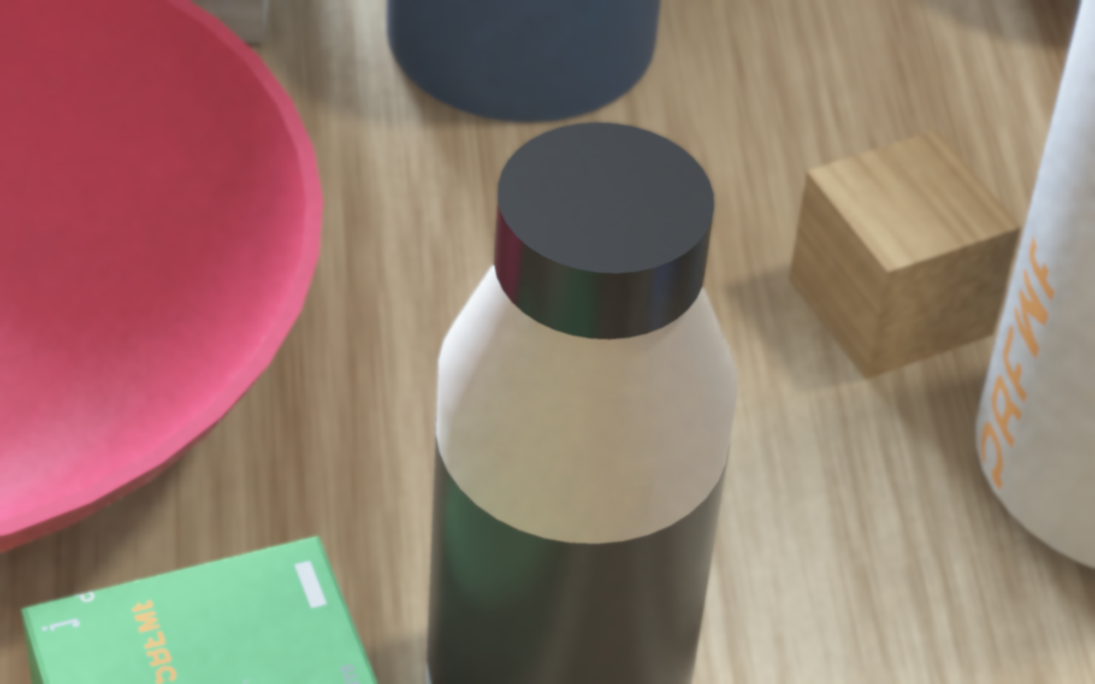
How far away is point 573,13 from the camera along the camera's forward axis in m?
0.548

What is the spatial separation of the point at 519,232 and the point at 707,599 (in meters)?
0.130

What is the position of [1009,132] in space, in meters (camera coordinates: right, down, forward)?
(0.096, -0.043, 0.574)

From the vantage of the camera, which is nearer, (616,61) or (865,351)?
(865,351)

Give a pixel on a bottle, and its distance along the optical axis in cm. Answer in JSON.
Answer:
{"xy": [583, 423], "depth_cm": 38.8}

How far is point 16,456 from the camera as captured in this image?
0.494 m

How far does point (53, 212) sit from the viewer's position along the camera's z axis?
1.760 ft

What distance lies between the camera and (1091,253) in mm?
446

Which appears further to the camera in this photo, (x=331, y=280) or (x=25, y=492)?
(x=331, y=280)

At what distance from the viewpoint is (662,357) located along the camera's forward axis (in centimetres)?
38.7

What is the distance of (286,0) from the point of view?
0.590 m

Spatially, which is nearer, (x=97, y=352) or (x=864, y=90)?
(x=97, y=352)

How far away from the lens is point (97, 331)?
516 mm

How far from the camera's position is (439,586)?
1.413ft

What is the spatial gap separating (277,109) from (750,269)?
99 millimetres

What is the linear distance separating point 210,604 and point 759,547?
0.351 feet

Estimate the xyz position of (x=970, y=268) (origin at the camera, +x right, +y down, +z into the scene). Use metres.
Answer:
(0.079, -0.014, 0.515)

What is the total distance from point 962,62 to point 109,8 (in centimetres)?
18.1
